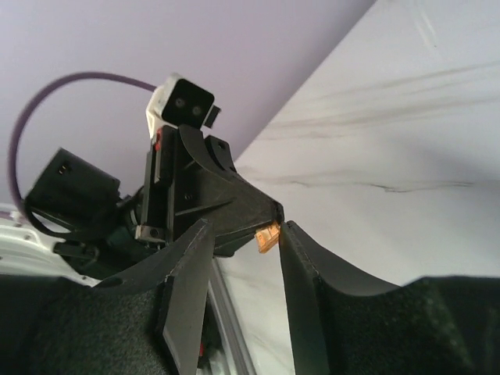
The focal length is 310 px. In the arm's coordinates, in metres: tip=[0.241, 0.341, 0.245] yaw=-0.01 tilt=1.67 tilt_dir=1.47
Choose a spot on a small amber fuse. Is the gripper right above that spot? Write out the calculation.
Small amber fuse: at (268, 236)
Spot straight below the gripper: (421, 356)
Error right in the picture ≈ -0.004 m
Error up in the picture ≈ 0.014 m
Picture right, in the arm's axes = (cos(yaw), sin(yaw)) = (cos(-0.01), sin(-0.01)) = (1.000, -0.010)
Picture up, in the arm's axes = (-sin(yaw), cos(yaw)) = (0.010, 1.000)
Move = error right · picture right + error up · picture up = -0.004 · (1.000, -0.010) + 0.014 · (0.010, 1.000) = (-0.004, 0.014) m
Target = tip + move = (0.241, 0.341) + (-0.004, 0.014) = (0.237, 0.355) m
Length of the move = √((-0.004)² + 0.014²) = 0.015 m
Lined up (within 0.02 m)? 0.015 < 0.02, so yes
